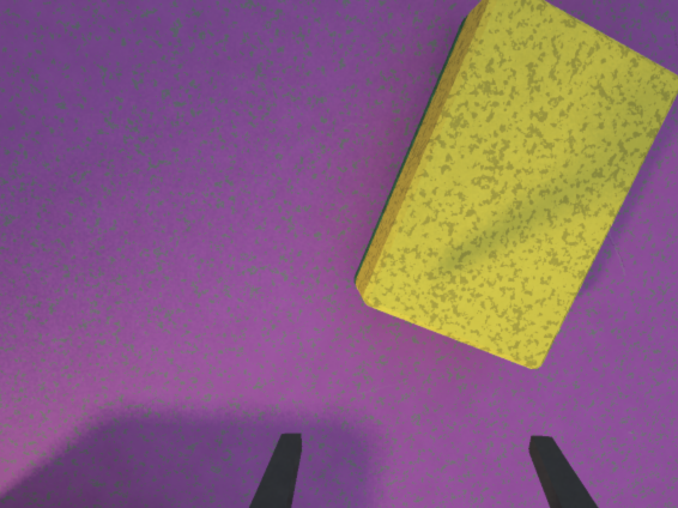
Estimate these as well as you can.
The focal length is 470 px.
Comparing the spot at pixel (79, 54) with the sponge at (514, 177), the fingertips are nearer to the sponge at (514, 177).
